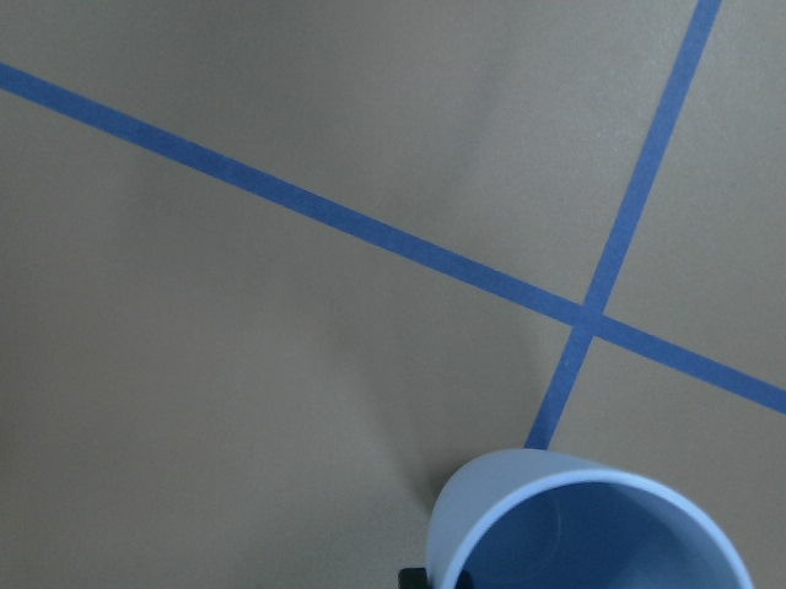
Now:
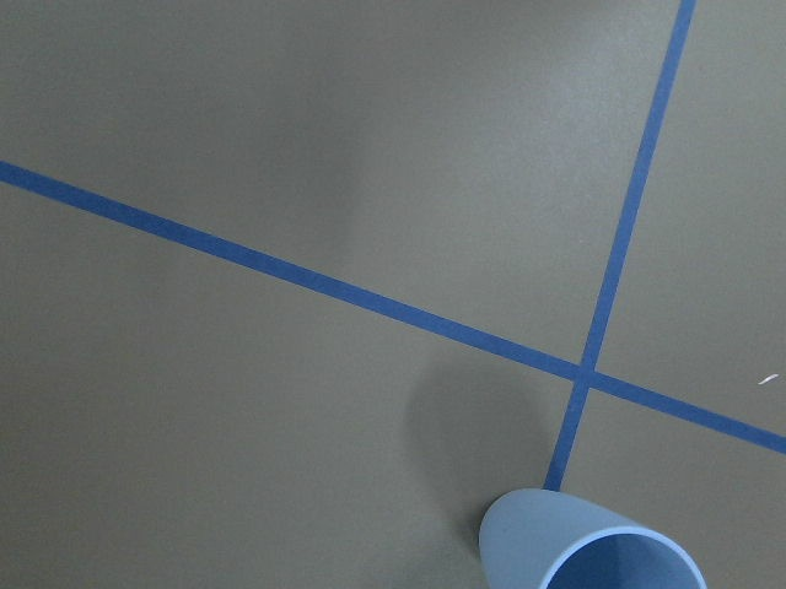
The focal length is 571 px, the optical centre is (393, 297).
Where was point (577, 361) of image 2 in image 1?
[580, 301]
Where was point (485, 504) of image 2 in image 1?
[451, 465]
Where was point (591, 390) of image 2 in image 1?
[595, 339]
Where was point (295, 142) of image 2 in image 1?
out of view
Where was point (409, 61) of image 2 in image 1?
out of view
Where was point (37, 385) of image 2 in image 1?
out of view
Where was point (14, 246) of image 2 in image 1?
out of view
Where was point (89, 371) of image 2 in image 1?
out of view
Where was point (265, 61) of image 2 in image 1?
out of view
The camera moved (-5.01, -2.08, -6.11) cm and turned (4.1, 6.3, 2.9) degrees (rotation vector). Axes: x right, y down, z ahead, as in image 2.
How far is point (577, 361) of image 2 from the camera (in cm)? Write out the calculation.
Match in image 1: (580, 301)
Lens distortion: small
Without the rotation = (580, 301) rotated by (-4.1, -6.3, -2.9) degrees = (514, 334)
Parallax in x = 514 - 577 = -63 px
Pixels from centre = 514 - 393 = 121 px
Depth = (focal length · move right - pixels from centre · move ahead) / parallax = (571 · (-5.01) - 121 · (-6.11)) / (-63) = (-2860.71 - (-739.31)) / (-63) = -2121.4 / (-63) = 33.7 cm
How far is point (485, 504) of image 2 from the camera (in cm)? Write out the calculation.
Match in image 1: (451, 465)
Lens distortion: small
Without the rotation = (451, 465) rotated by (-4.1, -6.3, -2.9) degrees = (398, 508)
Parallax in x = 398 - 485 = -87 px
Pixels from centre = 398 - 393 = 5 px
Depth = (focal length · move right - pixels from centre · move ahead) / parallax = (571 · (-5.01) - 5 · (-6.11)) / (-87) = (-2860.71 - (-30.55)) / (-87) = -2830.16 / (-87) = 32.5 cm
